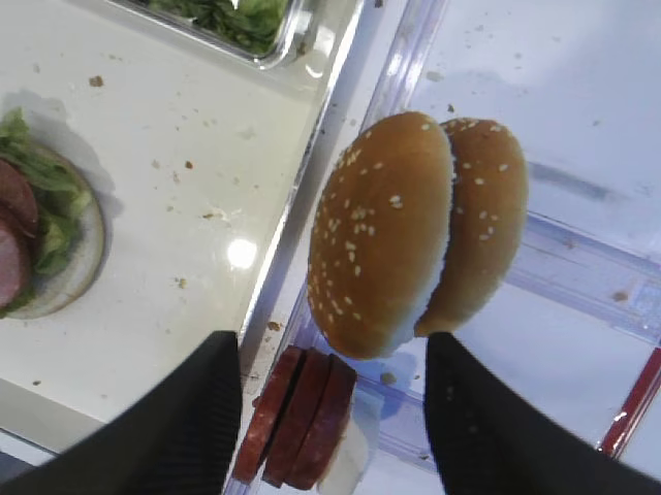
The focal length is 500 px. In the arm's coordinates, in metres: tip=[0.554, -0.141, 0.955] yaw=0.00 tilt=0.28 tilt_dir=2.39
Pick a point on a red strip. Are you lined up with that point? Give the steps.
Red strip: pixel (641, 396)
Going straight down, the gripper lands at: (353, 323)
Offset right in the picture: about 0.127 m
Offset up in the picture: about -0.071 m
Picture right, in the arm's axes = (cos(yaw), sin(yaw)) = (cos(0.00), sin(0.00)) = (1.000, 0.000)
Picture up, in the arm's axes = (-sin(yaw), cos(yaw)) = (0.000, 1.000)
Move = offset right * picture right + offset up * picture up = 0.127 * (1.000, 0.000) + (-0.071) * (0.000, 1.000) = (0.127, -0.071) m
Goal = tip + move = (0.554, -0.141) + (0.127, -0.071) = (0.681, -0.212) m
Length of the move = sqrt(0.127^2 + (-0.071)^2) = 0.145 m
Lined up (within 0.02 m)? 0.145 >= 0.02, so no
